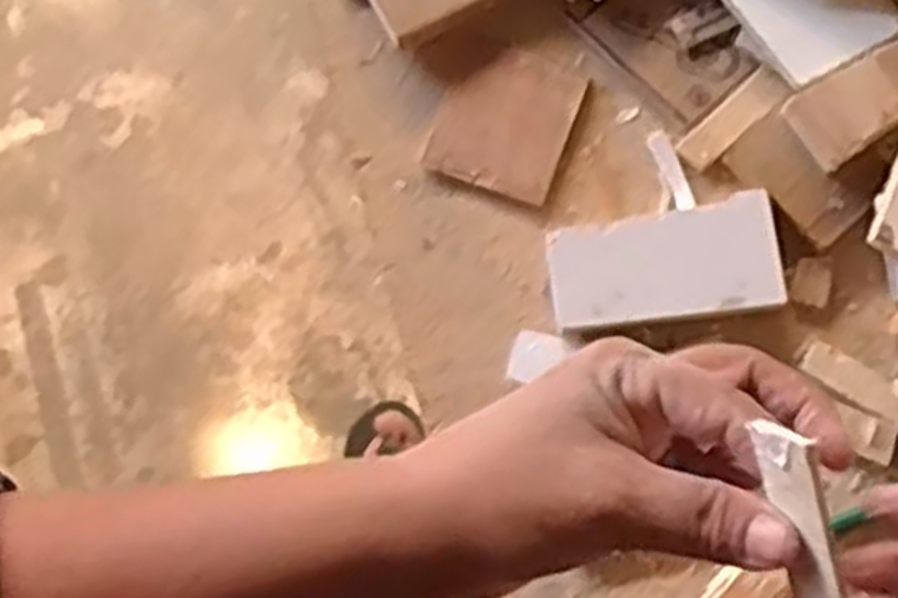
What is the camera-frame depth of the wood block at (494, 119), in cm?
52.4
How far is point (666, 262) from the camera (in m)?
0.484
